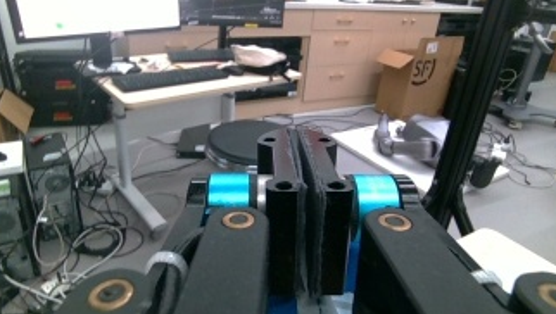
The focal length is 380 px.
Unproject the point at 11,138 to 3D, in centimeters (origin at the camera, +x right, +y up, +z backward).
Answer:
(-149.2, 10.0, -198.9)

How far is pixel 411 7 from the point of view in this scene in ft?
10.042

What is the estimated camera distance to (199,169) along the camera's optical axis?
208.4 centimetres

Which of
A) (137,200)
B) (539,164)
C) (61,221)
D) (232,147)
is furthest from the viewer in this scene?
(539,164)

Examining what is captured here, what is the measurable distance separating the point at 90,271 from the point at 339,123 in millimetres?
2052

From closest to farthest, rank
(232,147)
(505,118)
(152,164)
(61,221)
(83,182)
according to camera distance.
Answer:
(232,147) < (61,221) < (83,182) < (152,164) < (505,118)

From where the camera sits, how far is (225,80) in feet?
4.822

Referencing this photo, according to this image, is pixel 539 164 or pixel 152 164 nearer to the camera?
pixel 152 164

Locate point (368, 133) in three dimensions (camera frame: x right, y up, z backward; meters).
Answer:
(0.636, 0.167, -2.684)

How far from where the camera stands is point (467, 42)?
3569mm

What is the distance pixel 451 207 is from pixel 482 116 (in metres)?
0.378

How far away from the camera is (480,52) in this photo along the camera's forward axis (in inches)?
48.66

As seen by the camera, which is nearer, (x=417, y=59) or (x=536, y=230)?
(x=536, y=230)

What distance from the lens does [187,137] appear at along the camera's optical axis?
233.9 centimetres

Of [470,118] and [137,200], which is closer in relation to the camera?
[470,118]

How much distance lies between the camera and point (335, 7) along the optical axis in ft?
8.957

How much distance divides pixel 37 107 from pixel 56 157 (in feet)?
3.821

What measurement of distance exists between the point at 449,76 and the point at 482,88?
191.5cm

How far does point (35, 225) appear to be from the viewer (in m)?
1.260

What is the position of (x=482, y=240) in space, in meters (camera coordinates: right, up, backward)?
(0.384, -0.157, -0.731)

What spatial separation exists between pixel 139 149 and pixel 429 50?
2.158 meters

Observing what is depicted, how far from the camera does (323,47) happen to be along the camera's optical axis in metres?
2.855

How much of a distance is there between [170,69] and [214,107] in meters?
0.513
